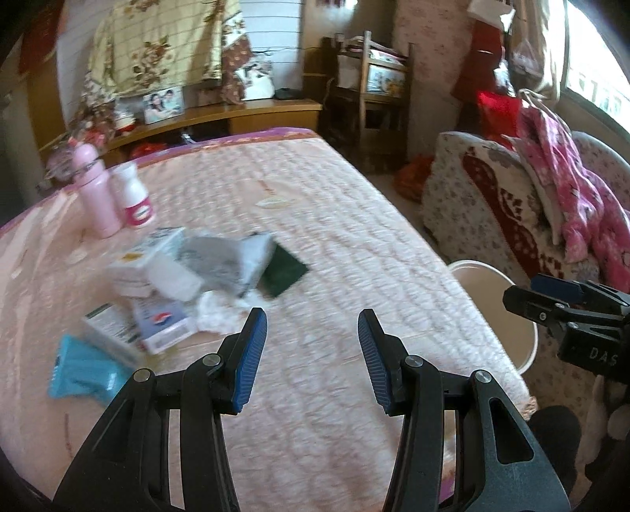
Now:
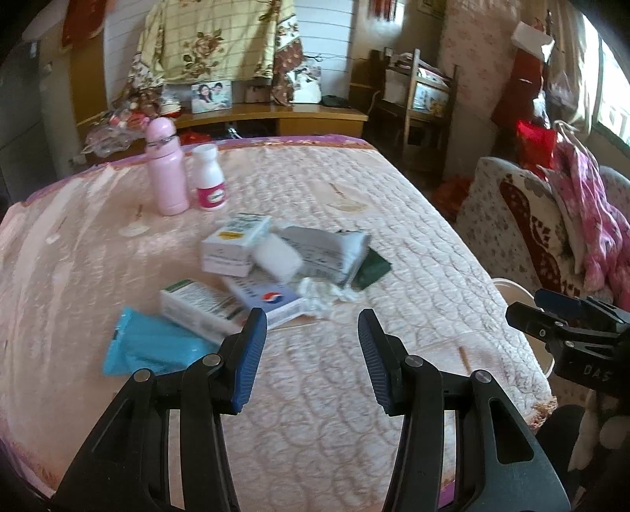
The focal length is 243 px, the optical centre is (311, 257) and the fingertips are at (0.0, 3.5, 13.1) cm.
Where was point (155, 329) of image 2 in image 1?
[86, 354]
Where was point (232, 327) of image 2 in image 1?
[131, 350]
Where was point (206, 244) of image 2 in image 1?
[111, 269]
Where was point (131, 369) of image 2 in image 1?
[71, 391]
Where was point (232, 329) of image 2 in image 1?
[132, 352]
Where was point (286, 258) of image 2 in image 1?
[171, 276]
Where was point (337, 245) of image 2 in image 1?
[234, 253]
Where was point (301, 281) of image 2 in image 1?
[203, 295]
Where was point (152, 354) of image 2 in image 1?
[84, 377]
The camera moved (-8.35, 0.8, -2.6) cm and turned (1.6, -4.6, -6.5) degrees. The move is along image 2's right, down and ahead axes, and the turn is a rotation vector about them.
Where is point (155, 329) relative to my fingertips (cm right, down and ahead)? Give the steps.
Same point in image 1: (86, 354)
Lens distortion: too large to triangulate
Depth ~ 20.2 cm
Right of the camera ~ -15.9 cm
Down from the camera ~ 7.3 cm
From the fingertips = (right, down, depth) - fingertips = (-15.9, 7.3, 20.2) - (0.0, 3.5, 13.1) = (-15.9, 3.8, 7.1) cm
Would closing now pinch that exact spot? no
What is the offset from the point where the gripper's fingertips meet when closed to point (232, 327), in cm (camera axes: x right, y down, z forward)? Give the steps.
Same point in image 1: (131, 350)
Lens distortion: too large to triangulate
Depth ~ 19.1 cm
Right of the camera ~ -6.7 cm
Down from the camera ~ 5.9 cm
From the fingertips = (right, down, depth) - fingertips = (-6.7, 5.9, 19.1) - (0.0, 3.5, 13.1) = (-6.7, 2.4, 6.0) cm
Would closing now pinch that exact spot? no
